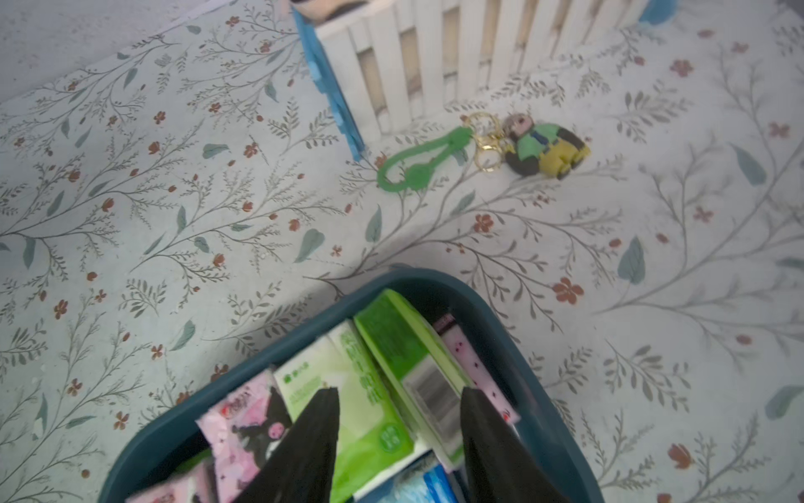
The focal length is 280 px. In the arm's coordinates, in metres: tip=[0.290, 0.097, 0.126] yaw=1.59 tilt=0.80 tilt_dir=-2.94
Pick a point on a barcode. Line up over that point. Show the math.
Barcode: pixel (436, 395)
Spot straight below the gripper: (413, 392)
Error right in the image ≈ 0.010 m
Error up in the image ≈ 0.000 m
Image right, in the arm's axes = (cos(yaw), sin(yaw)) = (cos(1.59), sin(1.59)) = (-0.019, 1.000)
Image up, in the arm's axes = (-sin(yaw), cos(yaw)) = (-1.000, -0.019)
Move = error right × image right + error up × image up = 0.010 × (-0.019, 1.000) + 0.000 × (-1.000, -0.019) = (0.000, 0.010) m
Target = tip + move = (0.290, 0.097) + (0.000, 0.010) = (0.290, 0.107) m
Distance to move = √(0.000² + 0.010²) = 0.010 m
Lined up before the move (within 0.02 m)? 0.010 < 0.02, so yes
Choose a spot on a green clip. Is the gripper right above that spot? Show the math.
Green clip: pixel (417, 168)
Spot straight below the gripper: (413, 392)
Error right in the image ≈ -0.006 m
Error up in the image ≈ 0.157 m
Image right, in the arm's axes = (cos(yaw), sin(yaw)) = (cos(1.59), sin(1.59)) = (-0.019, 1.000)
Image up, in the arm's axes = (-sin(yaw), cos(yaw)) = (-1.000, -0.019)
Move = error right × image right + error up × image up = -0.006 × (-0.019, 1.000) + 0.157 × (-1.000, -0.019) = (-0.157, -0.009) m
Target = tip + move = (0.290, 0.097) + (-0.157, -0.009) = (0.133, 0.088) m
Distance to move = √((-0.157)² + (-0.009)²) = 0.157 m
Lined up (within 0.02 m)? 0.157 ≥ 0.02, so no
